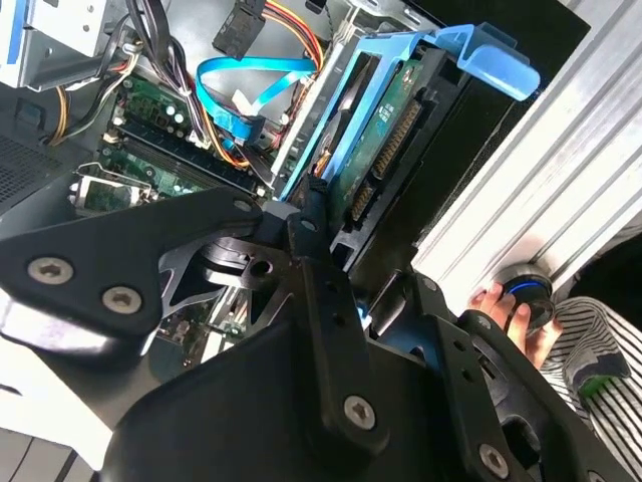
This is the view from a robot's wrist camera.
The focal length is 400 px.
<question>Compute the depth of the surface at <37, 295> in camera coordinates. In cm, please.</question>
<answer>Around 6.1 cm.</answer>
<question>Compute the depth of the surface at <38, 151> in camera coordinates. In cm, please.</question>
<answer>Around 35.7 cm.</answer>
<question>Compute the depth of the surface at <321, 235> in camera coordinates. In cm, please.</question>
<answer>Around 11.9 cm.</answer>
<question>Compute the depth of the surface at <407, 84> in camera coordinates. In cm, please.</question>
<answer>Around 12.1 cm.</answer>
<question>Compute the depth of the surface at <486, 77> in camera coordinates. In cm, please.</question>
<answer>Around 9.9 cm.</answer>
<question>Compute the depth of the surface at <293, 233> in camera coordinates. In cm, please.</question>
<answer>Around 11.4 cm.</answer>
